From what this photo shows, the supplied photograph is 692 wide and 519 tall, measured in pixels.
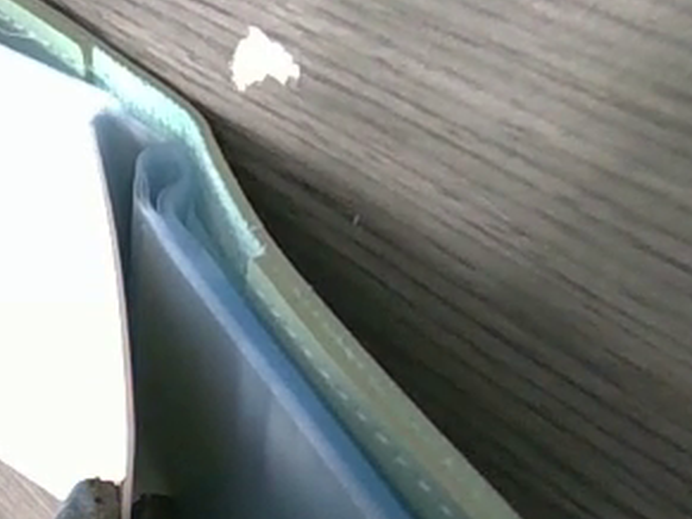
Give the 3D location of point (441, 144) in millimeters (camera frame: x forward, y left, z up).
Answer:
(100, -8, 10)

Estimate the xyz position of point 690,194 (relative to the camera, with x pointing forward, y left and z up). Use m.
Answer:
(0.086, -0.026, 0.005)

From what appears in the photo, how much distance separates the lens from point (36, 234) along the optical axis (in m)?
0.154

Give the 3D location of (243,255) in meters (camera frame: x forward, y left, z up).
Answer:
(0.121, 0.012, 0.000)

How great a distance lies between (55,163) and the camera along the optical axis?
14.4cm

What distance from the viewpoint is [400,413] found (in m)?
0.114

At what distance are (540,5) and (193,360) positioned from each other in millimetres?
61

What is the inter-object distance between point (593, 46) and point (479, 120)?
0.013m

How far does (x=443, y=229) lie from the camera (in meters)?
0.104

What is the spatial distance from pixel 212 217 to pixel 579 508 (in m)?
0.052

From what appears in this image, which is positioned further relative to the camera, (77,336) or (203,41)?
(77,336)

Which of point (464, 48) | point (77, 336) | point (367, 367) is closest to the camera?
point (464, 48)

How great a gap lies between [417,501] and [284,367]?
21mm

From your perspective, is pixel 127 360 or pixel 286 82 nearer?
pixel 286 82

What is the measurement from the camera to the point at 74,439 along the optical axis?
17.1 centimetres

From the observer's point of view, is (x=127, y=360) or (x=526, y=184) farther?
(x=127, y=360)

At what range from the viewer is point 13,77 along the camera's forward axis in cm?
14.1

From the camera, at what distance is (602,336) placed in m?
0.096

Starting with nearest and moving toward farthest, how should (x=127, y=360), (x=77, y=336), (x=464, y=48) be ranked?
(x=464, y=48) < (x=127, y=360) < (x=77, y=336)

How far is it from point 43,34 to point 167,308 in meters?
0.041

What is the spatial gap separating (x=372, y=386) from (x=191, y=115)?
0.125ft

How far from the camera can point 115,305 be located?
146mm

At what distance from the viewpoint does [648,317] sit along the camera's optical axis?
0.303 ft
